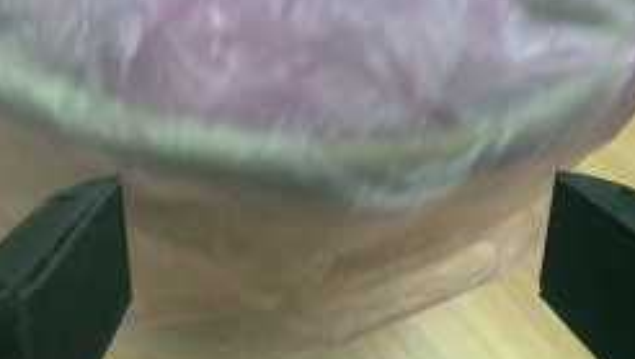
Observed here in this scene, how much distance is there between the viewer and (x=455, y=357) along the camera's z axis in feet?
0.992

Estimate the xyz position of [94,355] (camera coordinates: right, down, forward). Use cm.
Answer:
(-3.2, 2.5, 8.0)

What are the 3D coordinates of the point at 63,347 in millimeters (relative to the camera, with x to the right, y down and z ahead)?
(-32, 21, 69)

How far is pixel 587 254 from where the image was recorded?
8.7 cm

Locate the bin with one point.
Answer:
(262, 114)

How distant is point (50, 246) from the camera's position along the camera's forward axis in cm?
7.0

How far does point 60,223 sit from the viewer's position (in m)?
0.076

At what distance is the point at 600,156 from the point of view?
410mm

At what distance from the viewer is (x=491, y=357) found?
30.8 centimetres

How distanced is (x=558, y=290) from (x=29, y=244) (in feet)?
0.267

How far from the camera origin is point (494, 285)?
1.088ft

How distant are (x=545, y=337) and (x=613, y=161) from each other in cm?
15.8

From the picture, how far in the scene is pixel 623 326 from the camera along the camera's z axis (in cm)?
8.0
